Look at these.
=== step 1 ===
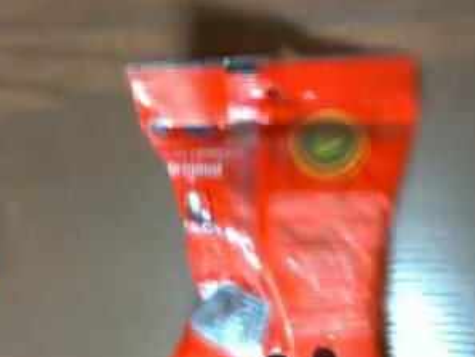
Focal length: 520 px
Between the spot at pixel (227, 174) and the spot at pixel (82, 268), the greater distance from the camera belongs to the spot at pixel (82, 268).
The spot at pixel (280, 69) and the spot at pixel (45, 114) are 14 centimeters apart.
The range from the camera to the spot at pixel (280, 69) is 21 centimeters.
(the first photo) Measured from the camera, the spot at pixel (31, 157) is 29 centimeters away.
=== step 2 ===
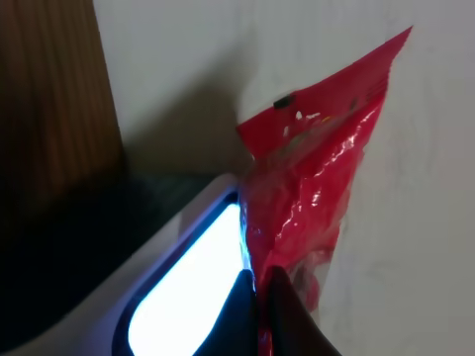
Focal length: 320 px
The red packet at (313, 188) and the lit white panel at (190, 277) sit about 6 centimeters from each other.
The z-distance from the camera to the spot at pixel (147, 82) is 18 centimeters.
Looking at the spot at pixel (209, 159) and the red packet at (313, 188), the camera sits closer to the red packet at (313, 188).
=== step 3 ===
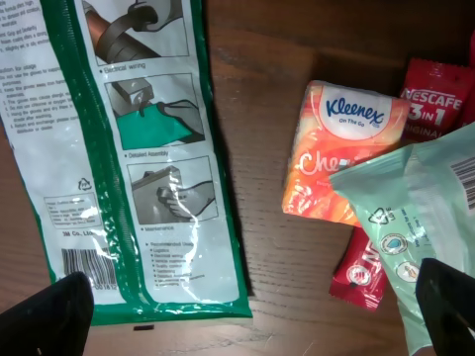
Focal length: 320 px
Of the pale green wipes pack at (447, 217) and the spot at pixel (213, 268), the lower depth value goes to the pale green wipes pack at (447, 217).
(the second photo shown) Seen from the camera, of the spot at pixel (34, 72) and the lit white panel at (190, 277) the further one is the spot at pixel (34, 72).
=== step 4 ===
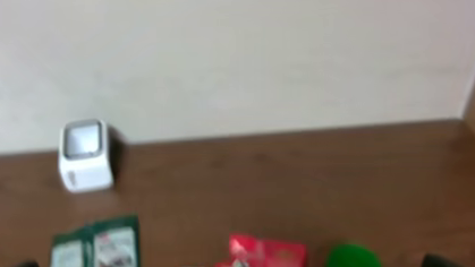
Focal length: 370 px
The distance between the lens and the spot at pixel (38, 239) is 60 centimeters.
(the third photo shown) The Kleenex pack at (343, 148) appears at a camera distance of 17 centimeters.
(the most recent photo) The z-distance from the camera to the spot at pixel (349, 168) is 71 centimeters.
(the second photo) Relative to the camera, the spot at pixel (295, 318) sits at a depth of 6 centimeters.
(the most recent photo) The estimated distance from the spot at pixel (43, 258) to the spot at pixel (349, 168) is 56 centimeters.
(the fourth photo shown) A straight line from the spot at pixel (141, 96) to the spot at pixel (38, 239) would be 32 centimeters long.
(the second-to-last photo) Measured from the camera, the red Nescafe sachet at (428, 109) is 16 centimeters away.
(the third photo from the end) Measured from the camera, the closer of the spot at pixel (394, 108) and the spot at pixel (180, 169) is the spot at pixel (394, 108).
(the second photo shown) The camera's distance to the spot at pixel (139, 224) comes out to 13 centimeters.
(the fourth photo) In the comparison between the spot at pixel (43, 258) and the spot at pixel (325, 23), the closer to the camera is the spot at pixel (43, 258).
